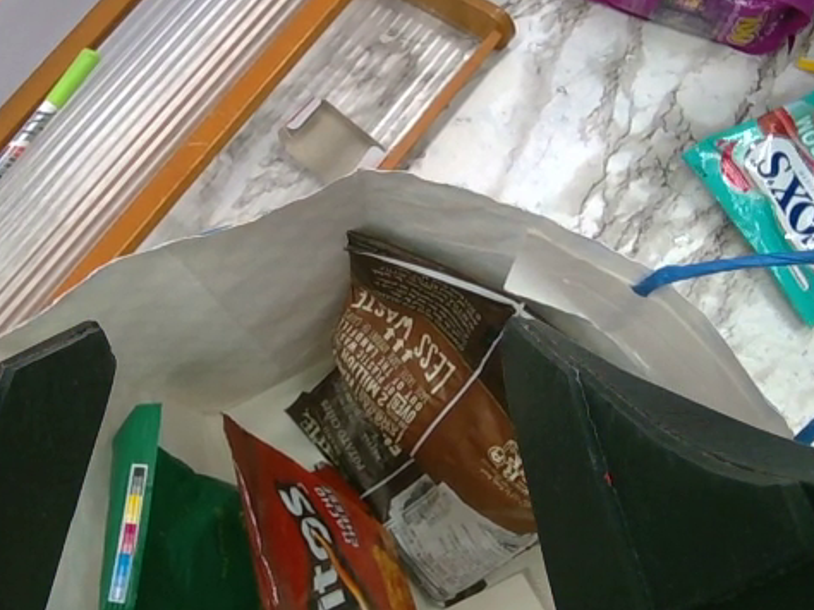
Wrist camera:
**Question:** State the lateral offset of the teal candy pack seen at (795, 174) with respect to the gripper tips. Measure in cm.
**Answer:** 30.9 cm to the right to line up with the teal candy pack seen at (795, 174).

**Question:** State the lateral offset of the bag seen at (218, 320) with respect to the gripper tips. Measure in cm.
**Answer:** 4.8 cm to the left to line up with the bag seen at (218, 320).

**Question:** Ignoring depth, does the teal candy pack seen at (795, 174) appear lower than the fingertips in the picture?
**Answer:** No.

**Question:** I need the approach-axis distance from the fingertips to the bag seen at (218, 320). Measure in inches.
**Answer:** About 3.8 in, forward only.

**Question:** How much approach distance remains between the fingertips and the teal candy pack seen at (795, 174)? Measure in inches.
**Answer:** The teal candy pack seen at (795, 174): 9.2 in.

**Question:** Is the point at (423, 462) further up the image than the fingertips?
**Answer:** No.

